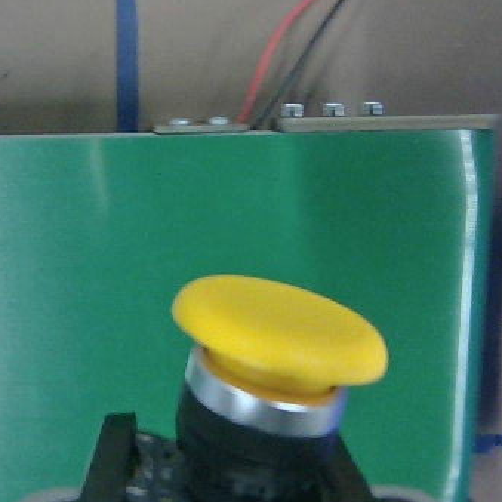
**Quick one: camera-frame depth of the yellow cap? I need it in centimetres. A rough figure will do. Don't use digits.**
Thirteen centimetres

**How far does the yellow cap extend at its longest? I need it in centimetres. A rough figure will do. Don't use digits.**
Four centimetres

